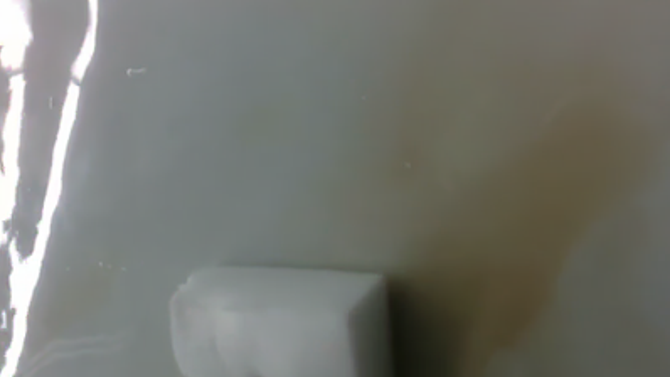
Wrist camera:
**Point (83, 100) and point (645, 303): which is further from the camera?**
point (83, 100)

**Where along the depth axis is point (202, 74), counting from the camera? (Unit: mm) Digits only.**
253

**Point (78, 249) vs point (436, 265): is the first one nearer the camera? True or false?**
false

